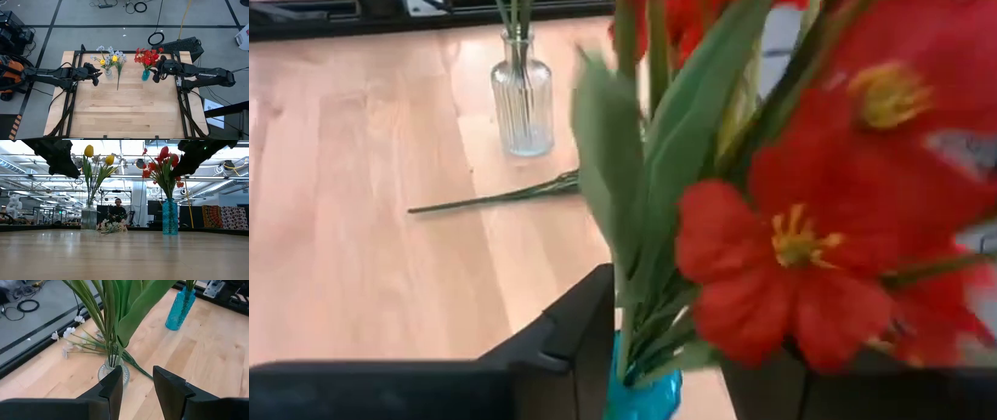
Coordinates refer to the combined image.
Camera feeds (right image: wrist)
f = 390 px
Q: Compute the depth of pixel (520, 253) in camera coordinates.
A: 35.5 centimeters
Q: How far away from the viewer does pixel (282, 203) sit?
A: 35.8 centimeters
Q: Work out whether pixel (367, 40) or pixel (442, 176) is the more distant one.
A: pixel (367, 40)
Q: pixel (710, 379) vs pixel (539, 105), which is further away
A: pixel (539, 105)
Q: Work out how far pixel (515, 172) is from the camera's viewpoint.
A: 41.6 centimeters
